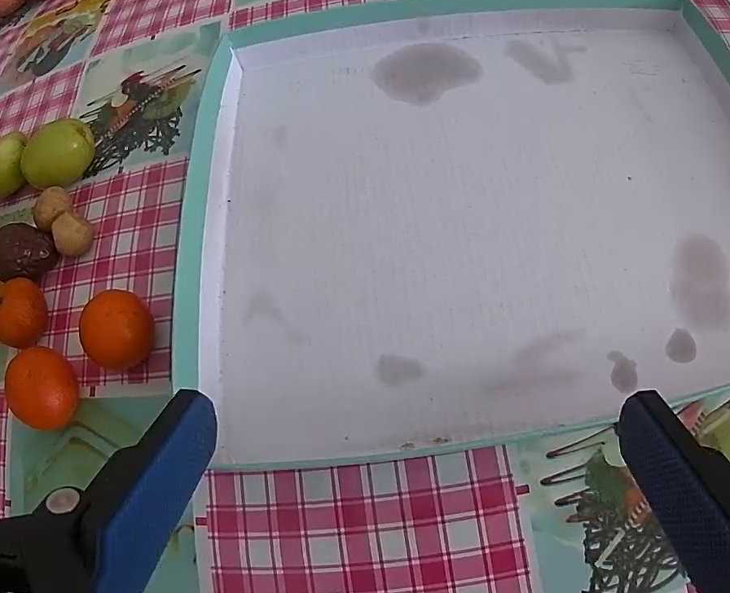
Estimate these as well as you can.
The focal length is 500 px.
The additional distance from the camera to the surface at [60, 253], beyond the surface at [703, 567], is seven inches.
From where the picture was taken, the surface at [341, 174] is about nine inches away.
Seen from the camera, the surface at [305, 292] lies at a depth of eight inches.
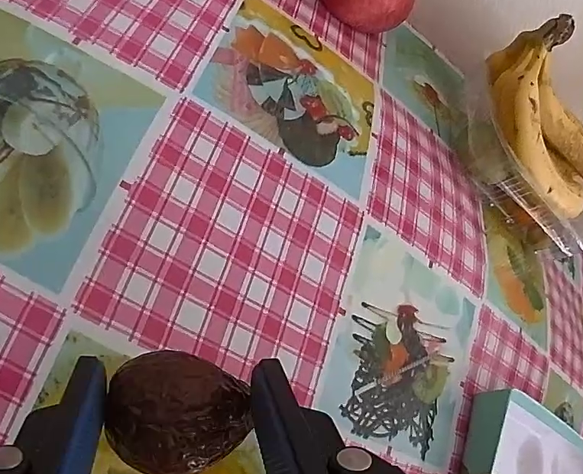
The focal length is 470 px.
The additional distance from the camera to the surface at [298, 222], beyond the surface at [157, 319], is two inches.
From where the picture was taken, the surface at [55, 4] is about eight inches away.
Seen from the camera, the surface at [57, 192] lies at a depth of seven inches.
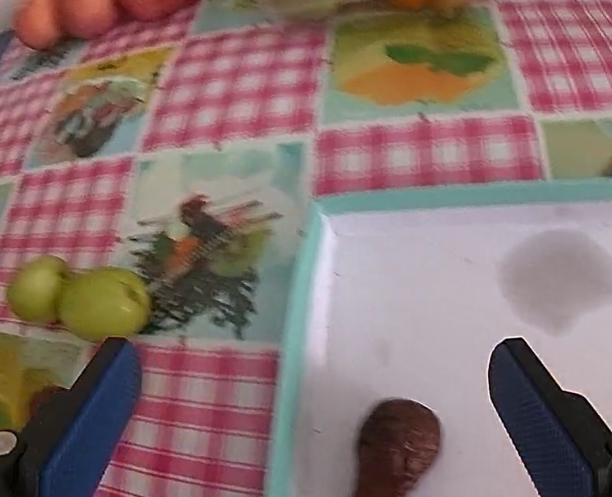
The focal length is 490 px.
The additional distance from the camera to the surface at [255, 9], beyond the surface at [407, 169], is four inches.
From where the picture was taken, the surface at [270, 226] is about ten inches away.
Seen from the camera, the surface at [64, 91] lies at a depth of fourteen inches.
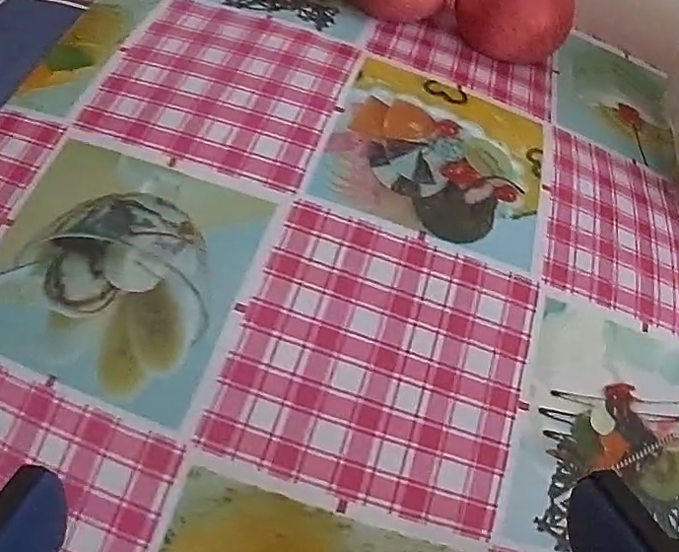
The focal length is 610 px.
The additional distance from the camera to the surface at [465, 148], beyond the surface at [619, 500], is nine inches.
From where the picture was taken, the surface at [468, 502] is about nine inches away.
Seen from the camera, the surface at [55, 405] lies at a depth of eight inches.
